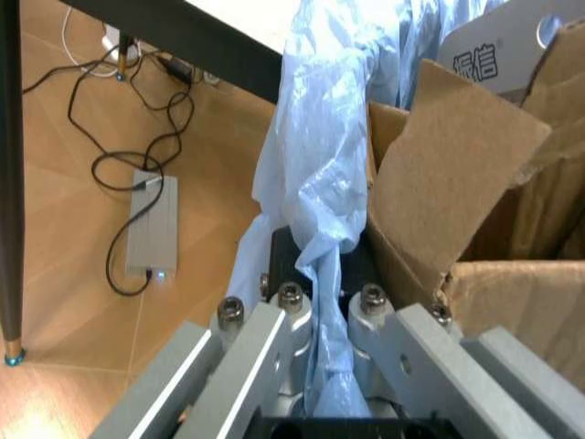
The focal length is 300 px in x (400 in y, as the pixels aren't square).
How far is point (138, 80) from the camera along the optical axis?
3.833 ft

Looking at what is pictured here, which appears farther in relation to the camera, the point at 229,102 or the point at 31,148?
the point at 229,102

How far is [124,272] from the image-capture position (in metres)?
0.866

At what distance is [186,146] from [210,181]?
14.2 cm

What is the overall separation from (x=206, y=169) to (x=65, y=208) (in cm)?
46.2

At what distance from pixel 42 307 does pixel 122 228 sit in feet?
0.816

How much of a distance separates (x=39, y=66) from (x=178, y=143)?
18.76 inches

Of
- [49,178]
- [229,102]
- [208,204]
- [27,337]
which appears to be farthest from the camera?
[229,102]

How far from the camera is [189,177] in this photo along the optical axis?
1.103 metres

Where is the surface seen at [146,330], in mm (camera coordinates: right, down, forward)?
(-405, 233, 833)

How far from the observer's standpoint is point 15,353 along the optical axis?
0.641 m

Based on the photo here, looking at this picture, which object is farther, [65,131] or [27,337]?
[65,131]

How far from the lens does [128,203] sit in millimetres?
951

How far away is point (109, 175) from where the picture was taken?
3.149 feet

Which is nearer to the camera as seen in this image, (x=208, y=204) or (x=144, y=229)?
(x=144, y=229)

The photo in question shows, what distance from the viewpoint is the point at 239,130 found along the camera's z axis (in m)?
1.328

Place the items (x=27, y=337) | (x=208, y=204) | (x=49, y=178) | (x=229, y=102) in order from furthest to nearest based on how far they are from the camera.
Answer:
(x=229, y=102), (x=208, y=204), (x=49, y=178), (x=27, y=337)

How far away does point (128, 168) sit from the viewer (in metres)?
1.000

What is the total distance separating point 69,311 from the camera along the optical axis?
765mm

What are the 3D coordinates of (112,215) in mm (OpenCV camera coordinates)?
(-549, -13, 913)

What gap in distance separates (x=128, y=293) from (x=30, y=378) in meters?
0.247

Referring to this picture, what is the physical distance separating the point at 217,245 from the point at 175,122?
1.418 feet

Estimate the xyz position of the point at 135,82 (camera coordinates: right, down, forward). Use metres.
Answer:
(-0.607, -0.408, 1.158)
